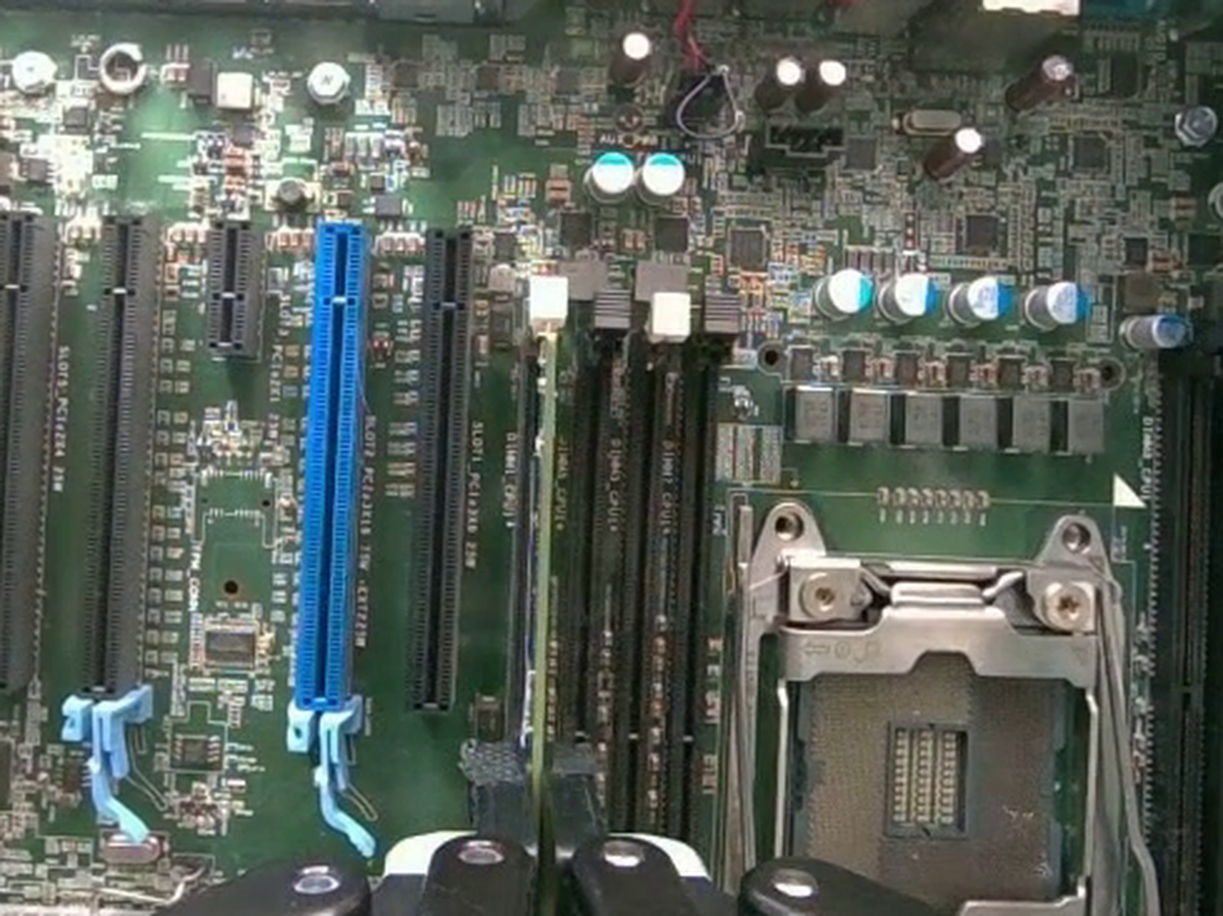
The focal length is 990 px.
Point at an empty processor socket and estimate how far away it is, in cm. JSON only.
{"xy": [921, 732], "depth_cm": 18.7}
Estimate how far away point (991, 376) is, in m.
0.192
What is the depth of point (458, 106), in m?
0.194
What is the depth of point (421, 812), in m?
0.190
